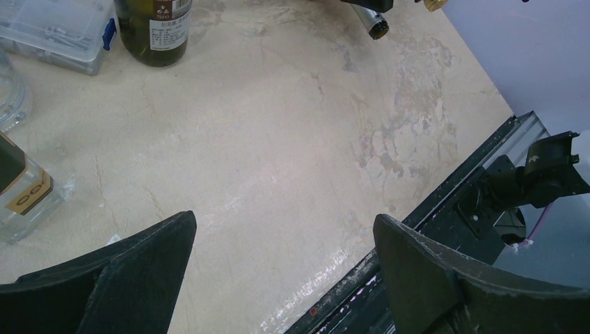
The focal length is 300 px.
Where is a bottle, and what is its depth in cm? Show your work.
Pixel: (154, 20)
Edge pixels: (120, 33), (188, 33)
Size in pixels = 188 - 120 = 68 px
Actual size ≈ 7.1 cm
Depth = focal length × actual size / size in pixels = 300 × 7.1 / 68 = 31.3 cm
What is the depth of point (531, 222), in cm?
56.8
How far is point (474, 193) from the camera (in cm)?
51.2
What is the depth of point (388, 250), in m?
0.124
